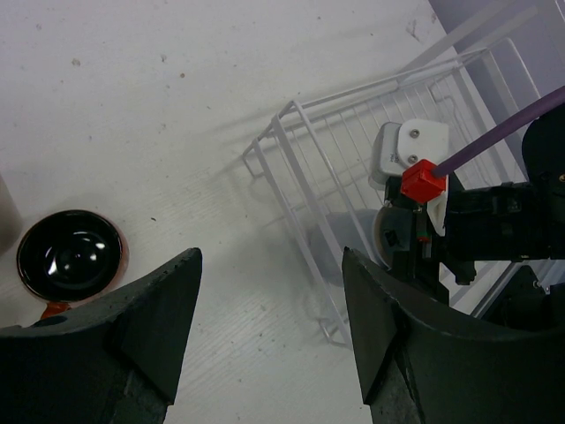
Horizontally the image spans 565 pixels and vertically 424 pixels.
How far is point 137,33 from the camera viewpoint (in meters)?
0.389

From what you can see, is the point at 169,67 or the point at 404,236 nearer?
the point at 404,236

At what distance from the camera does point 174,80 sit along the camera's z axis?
39.7 cm

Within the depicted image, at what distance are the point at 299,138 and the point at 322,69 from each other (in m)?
0.124

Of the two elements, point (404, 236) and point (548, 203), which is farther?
point (404, 236)

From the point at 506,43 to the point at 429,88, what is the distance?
192 mm

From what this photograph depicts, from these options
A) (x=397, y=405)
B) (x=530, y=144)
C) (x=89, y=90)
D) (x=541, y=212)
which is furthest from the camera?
(x=89, y=90)

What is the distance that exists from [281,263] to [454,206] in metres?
0.212

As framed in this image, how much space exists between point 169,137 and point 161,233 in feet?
0.355

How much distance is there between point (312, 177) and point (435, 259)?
23.2 cm

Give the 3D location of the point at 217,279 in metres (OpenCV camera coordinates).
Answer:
(-0.076, 0.070, 0.373)

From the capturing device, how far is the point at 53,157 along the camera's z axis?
326 millimetres

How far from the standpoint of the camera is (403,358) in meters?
0.080

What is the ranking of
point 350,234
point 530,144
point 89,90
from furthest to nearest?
1. point 350,234
2. point 89,90
3. point 530,144

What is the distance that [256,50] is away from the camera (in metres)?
0.458

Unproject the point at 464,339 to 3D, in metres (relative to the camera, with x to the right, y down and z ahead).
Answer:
(0.028, 0.020, 0.055)

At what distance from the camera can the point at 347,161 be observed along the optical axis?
1.606 ft

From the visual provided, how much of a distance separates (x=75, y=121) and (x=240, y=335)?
0.278 m

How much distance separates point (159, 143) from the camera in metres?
0.375

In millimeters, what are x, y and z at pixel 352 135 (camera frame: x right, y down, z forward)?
(95, -116, 505)

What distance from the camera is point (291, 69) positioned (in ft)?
1.568

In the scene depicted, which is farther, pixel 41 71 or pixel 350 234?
pixel 350 234

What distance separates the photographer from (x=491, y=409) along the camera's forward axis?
1.99 inches
